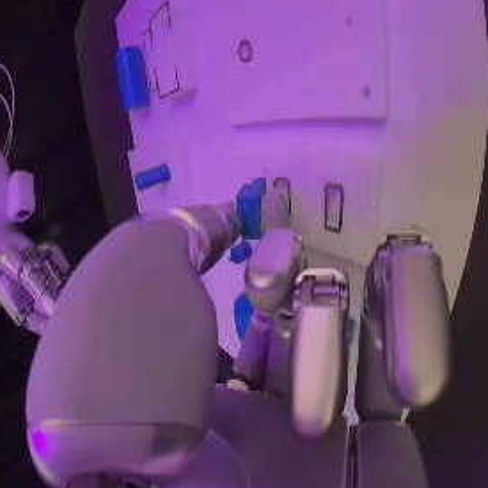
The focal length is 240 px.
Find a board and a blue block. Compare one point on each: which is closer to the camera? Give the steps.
Board: pixel (316, 36), depth ~ 10.7 cm
Blue block: pixel (132, 77), depth ~ 22.2 cm
Compare the depths: 10.7 < 22.2
Closer to the camera: board
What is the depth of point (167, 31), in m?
0.172
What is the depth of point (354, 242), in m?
0.131
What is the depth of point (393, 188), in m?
0.108
